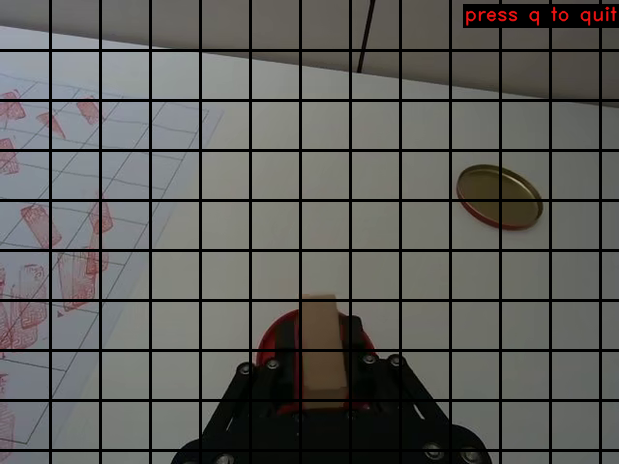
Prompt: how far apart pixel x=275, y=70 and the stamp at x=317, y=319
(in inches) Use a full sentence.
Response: Taking depth into account, pixel x=275, y=70 and the stamp at x=317, y=319 are 11.3 inches apart.

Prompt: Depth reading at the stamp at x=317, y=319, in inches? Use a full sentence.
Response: From the viewpoint of this photo, the stamp at x=317, y=319 is 6.7 inches away.

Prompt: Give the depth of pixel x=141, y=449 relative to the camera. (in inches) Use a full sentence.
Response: As far as I can tell, pixel x=141, y=449 is 6.9 inches from the camera.

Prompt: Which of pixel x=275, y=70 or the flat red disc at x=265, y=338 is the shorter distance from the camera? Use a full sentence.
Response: Between the flat red disc at x=265, y=338 and pixel x=275, y=70, the nearer to the camera turns out to be the flat red disc at x=265, y=338.

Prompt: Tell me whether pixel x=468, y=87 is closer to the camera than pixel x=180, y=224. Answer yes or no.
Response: no

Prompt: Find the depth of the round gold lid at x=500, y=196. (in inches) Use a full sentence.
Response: The round gold lid at x=500, y=196 appears at a camera distance of 11.9 inches.

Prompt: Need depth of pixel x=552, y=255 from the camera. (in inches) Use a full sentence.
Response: Seen from the camera, pixel x=552, y=255 lies at a depth of 10.9 inches.

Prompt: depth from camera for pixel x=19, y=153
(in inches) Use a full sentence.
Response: Pixel x=19, y=153 sits 10.9 inches from the camera.

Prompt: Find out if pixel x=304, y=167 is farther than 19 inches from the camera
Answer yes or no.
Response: no

